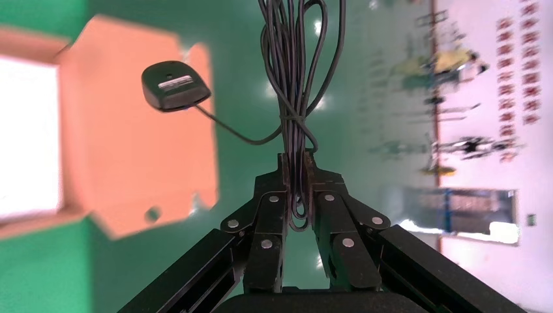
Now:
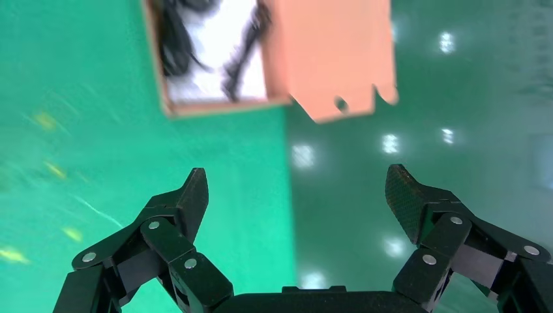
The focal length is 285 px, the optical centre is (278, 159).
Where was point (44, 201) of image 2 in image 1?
out of view
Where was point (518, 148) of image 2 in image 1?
hidden
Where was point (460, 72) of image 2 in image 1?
hidden
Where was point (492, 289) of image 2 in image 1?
on the gripper
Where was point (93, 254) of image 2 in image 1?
on the gripper
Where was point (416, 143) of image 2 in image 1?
hidden
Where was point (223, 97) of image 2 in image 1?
out of view
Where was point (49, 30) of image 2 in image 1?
out of view
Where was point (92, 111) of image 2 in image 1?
out of view
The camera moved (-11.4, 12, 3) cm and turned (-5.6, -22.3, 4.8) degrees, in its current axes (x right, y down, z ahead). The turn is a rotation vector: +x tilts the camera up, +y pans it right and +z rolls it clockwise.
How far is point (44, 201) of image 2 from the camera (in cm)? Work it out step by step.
Same point in image 1: out of view, so can't triangulate
Estimated depth: about 32.0 cm
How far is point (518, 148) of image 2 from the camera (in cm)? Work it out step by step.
Same point in image 1: hidden, so can't triangulate
Estimated depth: about 72.4 cm
